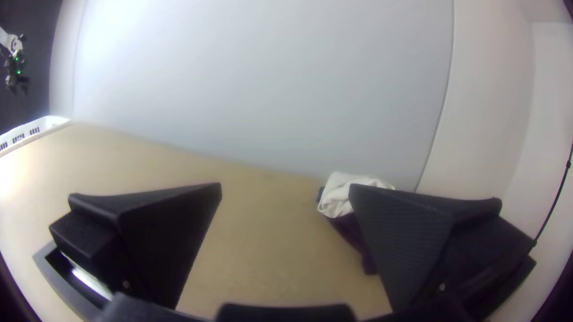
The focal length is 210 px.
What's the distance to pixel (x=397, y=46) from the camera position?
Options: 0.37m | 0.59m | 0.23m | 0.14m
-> 0.59m
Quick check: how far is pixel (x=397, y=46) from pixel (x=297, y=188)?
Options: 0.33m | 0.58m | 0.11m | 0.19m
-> 0.58m
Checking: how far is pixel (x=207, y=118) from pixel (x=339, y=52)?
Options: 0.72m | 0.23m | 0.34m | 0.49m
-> 0.49m
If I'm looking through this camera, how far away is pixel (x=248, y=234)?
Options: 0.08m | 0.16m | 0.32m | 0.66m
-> 0.32m
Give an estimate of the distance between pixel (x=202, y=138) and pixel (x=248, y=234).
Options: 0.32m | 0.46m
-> 0.46m
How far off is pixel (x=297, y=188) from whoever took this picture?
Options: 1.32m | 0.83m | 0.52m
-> 0.52m
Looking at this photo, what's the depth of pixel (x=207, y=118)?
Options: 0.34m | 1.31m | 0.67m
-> 0.67m
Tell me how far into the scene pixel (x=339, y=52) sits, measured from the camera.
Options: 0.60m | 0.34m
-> 0.60m
